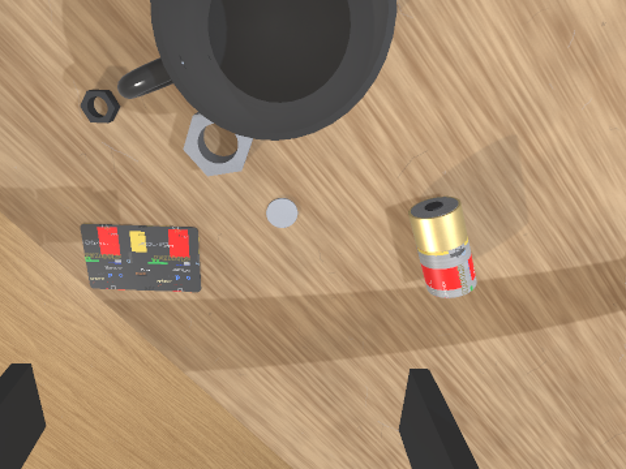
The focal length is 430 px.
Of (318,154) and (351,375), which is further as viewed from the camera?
(351,375)

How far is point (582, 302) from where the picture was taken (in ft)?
1.134

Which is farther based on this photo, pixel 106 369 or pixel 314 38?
pixel 106 369

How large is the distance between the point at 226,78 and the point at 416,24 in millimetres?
117

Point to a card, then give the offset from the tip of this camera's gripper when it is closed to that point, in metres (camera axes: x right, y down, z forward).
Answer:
[142,257], offset (-0.104, -0.024, 0.203)

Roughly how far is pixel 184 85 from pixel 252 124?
0.109 ft

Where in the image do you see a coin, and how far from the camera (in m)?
[282, 213], 0.302 m

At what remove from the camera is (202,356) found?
0.351m

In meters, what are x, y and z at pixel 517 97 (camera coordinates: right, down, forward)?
(0.126, -0.085, 0.282)

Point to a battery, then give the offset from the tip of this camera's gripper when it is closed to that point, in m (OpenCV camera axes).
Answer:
(444, 246), offset (0.105, -0.033, 0.176)

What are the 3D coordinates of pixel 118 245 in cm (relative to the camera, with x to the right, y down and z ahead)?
(-14.4, 0.8, 30.7)

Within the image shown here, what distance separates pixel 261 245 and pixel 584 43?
235 millimetres

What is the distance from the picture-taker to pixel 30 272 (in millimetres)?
1276

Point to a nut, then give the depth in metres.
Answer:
(208,156), 0.272 metres

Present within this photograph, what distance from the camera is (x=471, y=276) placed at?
299 mm

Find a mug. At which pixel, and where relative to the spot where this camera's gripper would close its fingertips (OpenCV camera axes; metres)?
[266,60], offset (-0.006, -0.146, 0.152)

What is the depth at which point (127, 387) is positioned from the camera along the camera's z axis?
1.470m

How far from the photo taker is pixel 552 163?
301 mm

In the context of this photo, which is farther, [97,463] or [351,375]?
[97,463]

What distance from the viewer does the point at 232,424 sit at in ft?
5.105

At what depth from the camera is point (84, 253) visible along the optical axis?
309 mm
